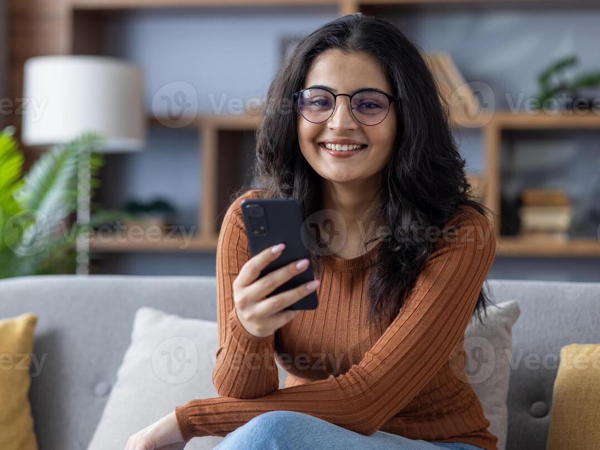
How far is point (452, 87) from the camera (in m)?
3.312
